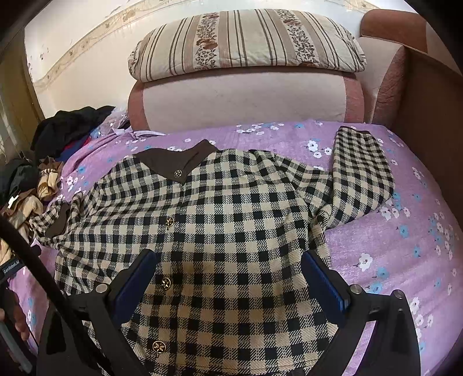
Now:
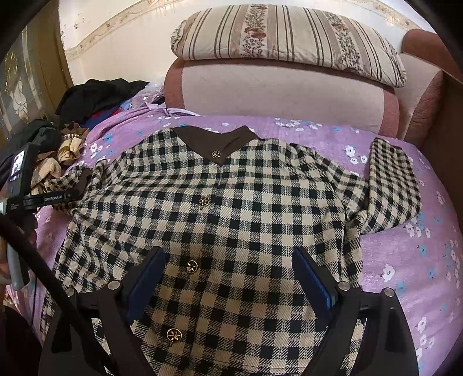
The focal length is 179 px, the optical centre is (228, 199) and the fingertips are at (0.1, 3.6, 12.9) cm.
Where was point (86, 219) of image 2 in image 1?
[71, 251]
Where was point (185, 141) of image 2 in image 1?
[148, 165]
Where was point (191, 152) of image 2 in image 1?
[154, 175]
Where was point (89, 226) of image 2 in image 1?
[74, 258]
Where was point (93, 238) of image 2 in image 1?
[79, 269]
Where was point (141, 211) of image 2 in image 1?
[117, 238]
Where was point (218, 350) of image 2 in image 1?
[198, 357]
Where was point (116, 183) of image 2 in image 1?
[92, 214]
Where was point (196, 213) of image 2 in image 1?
[163, 233]
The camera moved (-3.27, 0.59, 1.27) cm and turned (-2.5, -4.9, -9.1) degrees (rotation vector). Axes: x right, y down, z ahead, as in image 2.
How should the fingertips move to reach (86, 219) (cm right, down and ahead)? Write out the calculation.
Match in image 1: (71, 251)
Lens distortion: too large to triangulate
Estimated depth ≈ 21.8 cm
Right of the camera ≈ -22.6 cm
Down from the camera ≈ 3.2 cm
From the fingertips = (right, down, depth) - fingertips = (-22.6, 3.2, 21.8) - (0.1, 3.6, 12.9) = (-22.7, -0.4, 8.9) cm
Between the fingers? no
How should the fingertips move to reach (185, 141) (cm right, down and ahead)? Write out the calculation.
Match in image 1: (148, 165)
Lens distortion: too large to triangulate
Estimated depth ≈ 29.9 cm
Right of the camera ≈ -7.5 cm
Down from the camera ≈ -10.2 cm
From the fingertips = (right, down, depth) - fingertips = (-7.5, -10.2, 29.9) - (0.1, 3.6, 12.9) = (-7.6, -13.8, 17.0) cm
Between the fingers? no
